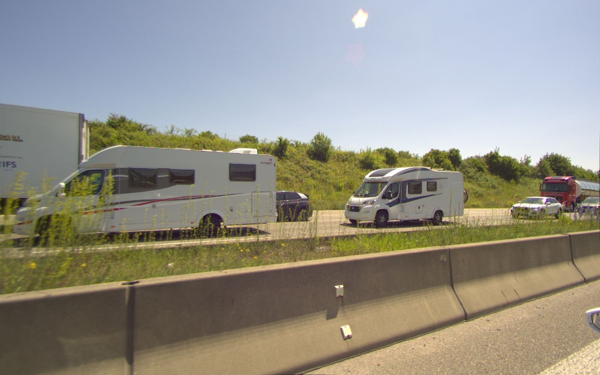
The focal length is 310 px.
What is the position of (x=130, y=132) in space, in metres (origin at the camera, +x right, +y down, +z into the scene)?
(-16.28, -5.26, 29.09)

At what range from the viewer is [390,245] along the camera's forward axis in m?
3.84

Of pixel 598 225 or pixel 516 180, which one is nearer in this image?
pixel 598 225

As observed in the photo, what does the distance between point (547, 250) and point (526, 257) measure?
2.60ft

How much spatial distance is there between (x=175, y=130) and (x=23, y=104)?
23.1m

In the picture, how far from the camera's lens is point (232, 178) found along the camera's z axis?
34.1 feet

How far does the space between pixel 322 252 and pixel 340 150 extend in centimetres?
3892

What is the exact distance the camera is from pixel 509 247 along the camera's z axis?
4.66 meters

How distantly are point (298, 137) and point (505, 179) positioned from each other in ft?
140

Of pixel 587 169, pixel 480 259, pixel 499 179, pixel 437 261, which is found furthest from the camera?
pixel 587 169

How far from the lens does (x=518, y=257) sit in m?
4.75

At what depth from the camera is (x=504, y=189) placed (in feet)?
168

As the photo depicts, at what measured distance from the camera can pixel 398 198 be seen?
14.5m

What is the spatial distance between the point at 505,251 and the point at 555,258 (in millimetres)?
1626

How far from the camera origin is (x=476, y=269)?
163 inches

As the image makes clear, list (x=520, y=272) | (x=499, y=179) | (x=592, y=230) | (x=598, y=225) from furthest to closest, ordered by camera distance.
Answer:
1. (x=499, y=179)
2. (x=598, y=225)
3. (x=592, y=230)
4. (x=520, y=272)

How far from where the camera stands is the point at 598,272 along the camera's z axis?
19.3 feet

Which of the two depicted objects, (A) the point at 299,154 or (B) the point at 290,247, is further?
(A) the point at 299,154

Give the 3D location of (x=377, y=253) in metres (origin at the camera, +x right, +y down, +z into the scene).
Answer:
(0.81, 0.66, 3.32)

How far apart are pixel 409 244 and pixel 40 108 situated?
41.0 feet

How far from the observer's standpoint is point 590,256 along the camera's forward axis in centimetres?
608

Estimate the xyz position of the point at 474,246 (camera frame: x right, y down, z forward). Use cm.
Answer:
(234, 74, 419)

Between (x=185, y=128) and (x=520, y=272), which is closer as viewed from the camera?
(x=520, y=272)
